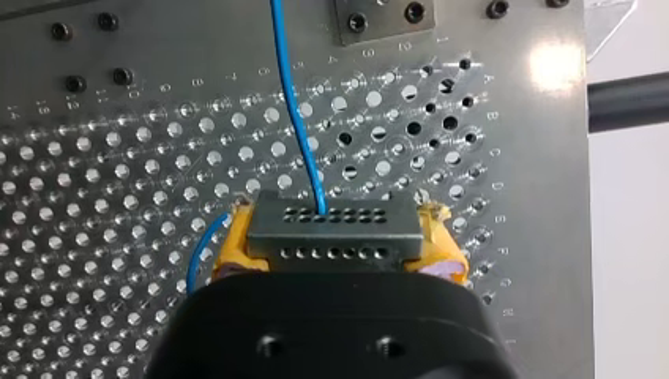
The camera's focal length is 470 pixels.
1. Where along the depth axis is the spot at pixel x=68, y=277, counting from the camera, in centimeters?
32 cm
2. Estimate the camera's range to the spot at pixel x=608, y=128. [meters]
0.29 m
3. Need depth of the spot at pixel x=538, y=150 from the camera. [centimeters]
27 cm
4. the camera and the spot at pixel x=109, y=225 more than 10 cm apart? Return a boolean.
true
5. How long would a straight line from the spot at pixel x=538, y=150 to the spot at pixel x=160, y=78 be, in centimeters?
22 cm
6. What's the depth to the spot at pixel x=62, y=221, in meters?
0.31 m
